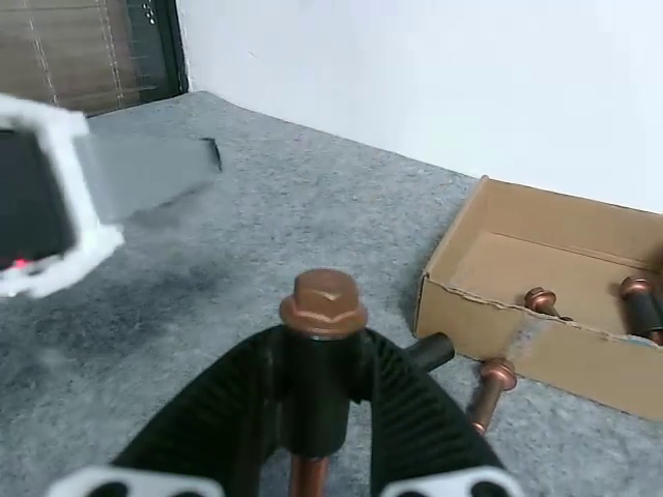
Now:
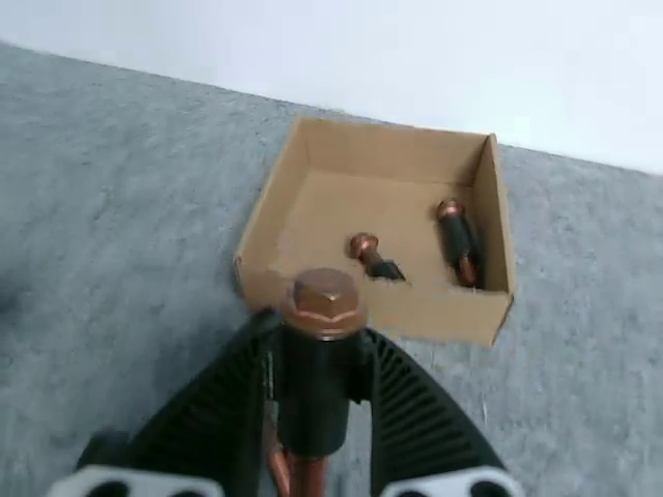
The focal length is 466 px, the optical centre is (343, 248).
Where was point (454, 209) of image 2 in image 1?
[642, 286]
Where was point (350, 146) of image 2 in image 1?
[531, 211]
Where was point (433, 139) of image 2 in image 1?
[624, 215]
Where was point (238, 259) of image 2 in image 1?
[426, 275]
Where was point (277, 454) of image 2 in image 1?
hidden
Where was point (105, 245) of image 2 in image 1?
[292, 257]
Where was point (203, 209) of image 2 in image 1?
[379, 245]
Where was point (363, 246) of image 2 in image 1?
[539, 300]
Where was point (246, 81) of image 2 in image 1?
[426, 151]
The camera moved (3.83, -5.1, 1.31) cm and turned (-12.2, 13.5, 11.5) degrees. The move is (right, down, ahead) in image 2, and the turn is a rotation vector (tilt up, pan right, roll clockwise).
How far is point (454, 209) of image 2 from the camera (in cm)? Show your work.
In image 1: (642, 286)
Lens distortion: small
Without the rotation = (642, 286) rotated by (12.2, -13.5, -11.5) degrees = (501, 143)
Shift in y = 143 - 209 = -66 px
Pixels from centre = 143 - 248 = -105 px
Depth = (focal length * move down - pixels from centre * move ahead) / shift = (466 * (-5.1) - (-105) * 1.31) / (-66) = (-2376.6 - (-137.55)) / (-66) = -2239.05 / (-66) = 33.9 cm
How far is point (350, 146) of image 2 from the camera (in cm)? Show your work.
In image 1: (531, 211)
Lens distortion: small
Without the rotation = (531, 211) rotated by (12.2, -13.5, -11.5) degrees = (398, 88)
Shift in y = 88 - 146 = -58 px
Pixels from centre = 88 - 248 = -160 px
Depth = (focal length * move down - pixels from centre * move ahead) / shift = (466 * (-5.1) - (-160) * 1.31) / (-58) = (-2376.6 - (-209.6)) / (-58) = -2167 / (-58) = 37.4 cm
